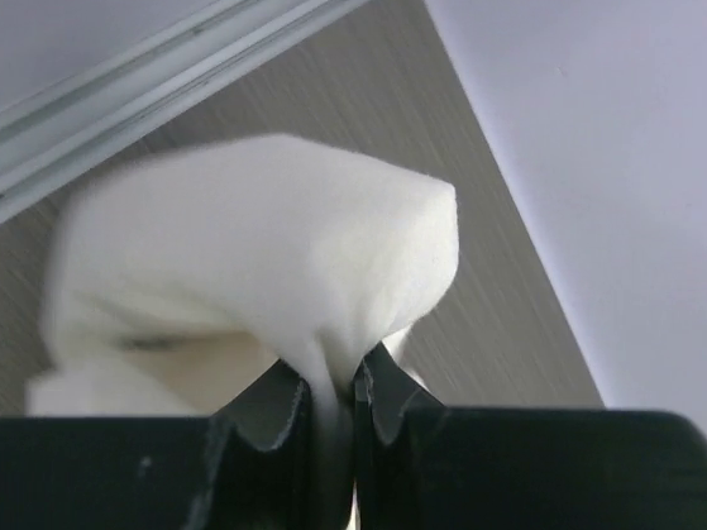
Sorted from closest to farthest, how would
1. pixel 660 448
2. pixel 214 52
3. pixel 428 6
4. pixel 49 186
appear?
pixel 660 448
pixel 49 186
pixel 214 52
pixel 428 6

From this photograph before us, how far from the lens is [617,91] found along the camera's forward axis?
1.562ft

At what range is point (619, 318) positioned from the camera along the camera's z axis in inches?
25.76

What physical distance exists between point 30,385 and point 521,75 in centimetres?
53.6

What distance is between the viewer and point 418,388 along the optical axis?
9.4cm

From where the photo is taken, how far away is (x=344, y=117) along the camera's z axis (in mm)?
496

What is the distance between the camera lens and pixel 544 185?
1.976ft

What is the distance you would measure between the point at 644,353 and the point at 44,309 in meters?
0.69

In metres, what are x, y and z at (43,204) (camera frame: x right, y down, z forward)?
(-0.225, -0.044, 0.355)

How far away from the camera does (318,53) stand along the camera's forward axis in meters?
0.48

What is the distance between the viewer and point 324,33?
483 millimetres

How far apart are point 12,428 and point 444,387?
0.57 m

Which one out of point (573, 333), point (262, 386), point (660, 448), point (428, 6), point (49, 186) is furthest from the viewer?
point (573, 333)

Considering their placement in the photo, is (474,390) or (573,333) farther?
(573,333)

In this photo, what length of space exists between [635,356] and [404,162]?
430 millimetres

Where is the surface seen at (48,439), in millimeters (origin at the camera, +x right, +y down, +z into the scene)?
(-20, 11, 32)

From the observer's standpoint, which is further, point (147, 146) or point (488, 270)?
point (488, 270)

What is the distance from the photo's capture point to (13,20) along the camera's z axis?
341 mm

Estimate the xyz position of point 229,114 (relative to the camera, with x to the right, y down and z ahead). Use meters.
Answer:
(-0.108, -0.131, 0.431)

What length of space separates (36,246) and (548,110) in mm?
501

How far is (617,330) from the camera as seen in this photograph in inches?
26.41

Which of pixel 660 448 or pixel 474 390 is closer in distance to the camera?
pixel 660 448

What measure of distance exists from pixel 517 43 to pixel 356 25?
6.60 inches
